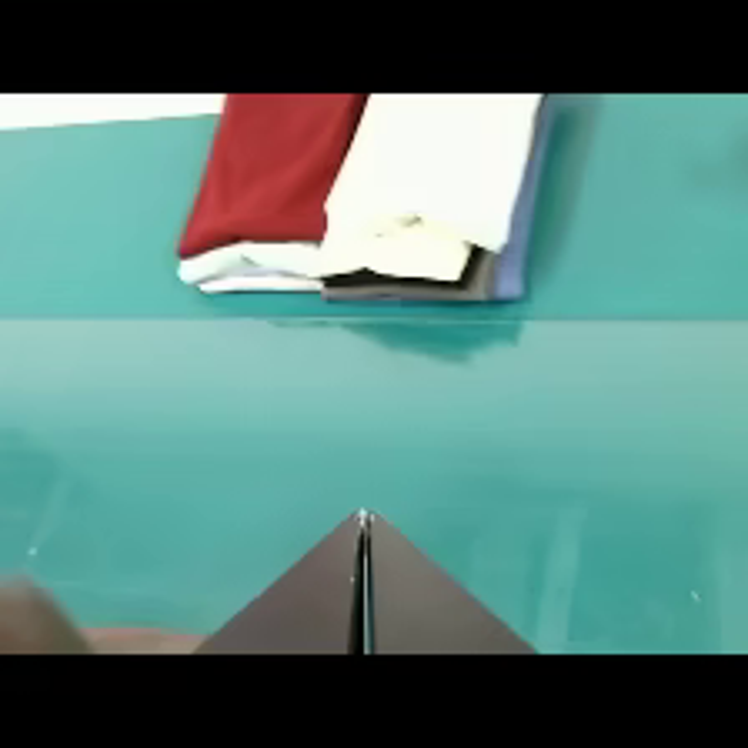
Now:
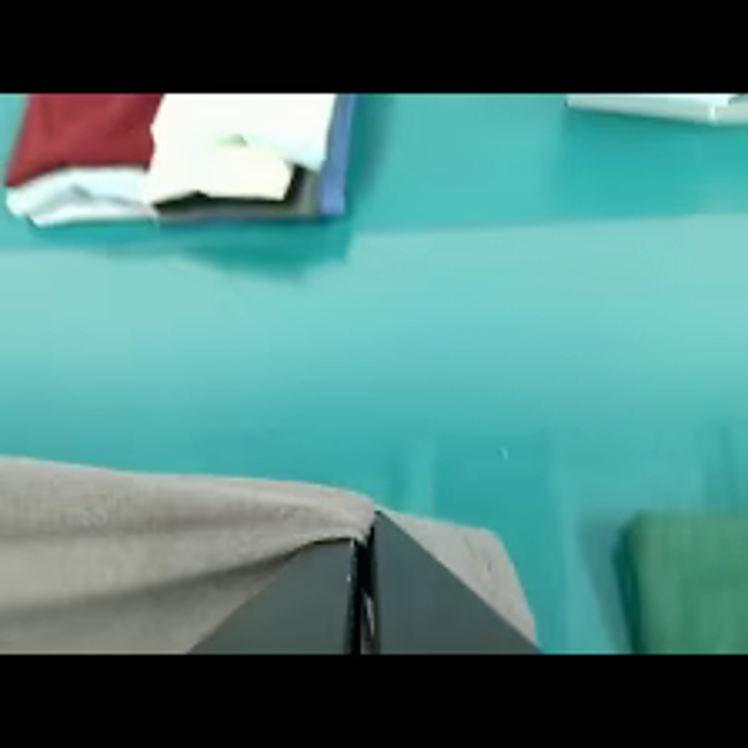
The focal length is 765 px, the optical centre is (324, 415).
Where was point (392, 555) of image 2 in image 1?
on the gripper
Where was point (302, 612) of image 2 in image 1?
on the gripper
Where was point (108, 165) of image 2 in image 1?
[280, 237]
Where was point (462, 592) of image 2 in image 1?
on the gripper
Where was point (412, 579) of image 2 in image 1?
on the gripper
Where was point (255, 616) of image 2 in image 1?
on the gripper
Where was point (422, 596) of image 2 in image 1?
on the gripper
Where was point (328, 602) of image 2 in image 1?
on the gripper
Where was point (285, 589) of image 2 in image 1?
on the gripper
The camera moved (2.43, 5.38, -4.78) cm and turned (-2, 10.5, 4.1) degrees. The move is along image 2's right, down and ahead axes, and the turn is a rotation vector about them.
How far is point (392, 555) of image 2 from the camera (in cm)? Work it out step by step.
In image 1: it moves with the camera, so can't triangulate
Estimated depth ≈ 14.1 cm
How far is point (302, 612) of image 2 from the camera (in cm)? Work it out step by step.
In image 1: it moves with the camera, so can't triangulate
Estimated depth ≈ 11.6 cm
